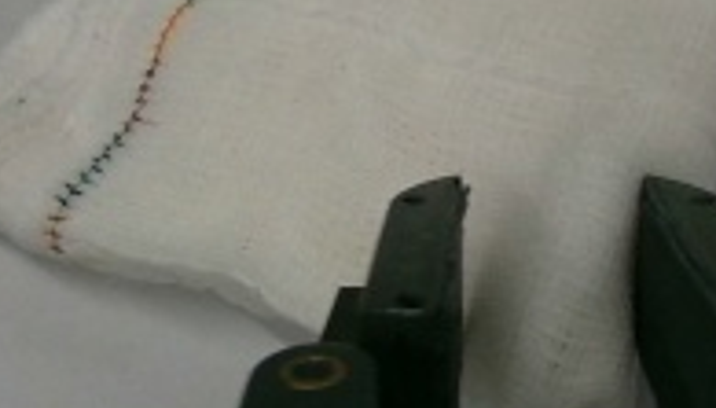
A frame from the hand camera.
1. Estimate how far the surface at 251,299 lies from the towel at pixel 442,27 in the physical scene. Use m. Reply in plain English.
0.053 m or so.
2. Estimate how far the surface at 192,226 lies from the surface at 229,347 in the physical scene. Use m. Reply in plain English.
0.021 m or so.
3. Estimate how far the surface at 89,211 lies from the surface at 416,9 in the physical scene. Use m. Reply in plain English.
0.065 m or so.
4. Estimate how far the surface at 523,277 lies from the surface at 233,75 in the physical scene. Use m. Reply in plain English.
0.070 m or so.
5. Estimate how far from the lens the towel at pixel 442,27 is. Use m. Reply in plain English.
That's 0.129 m.
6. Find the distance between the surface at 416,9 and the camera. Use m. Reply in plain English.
The depth is 0.132 m.
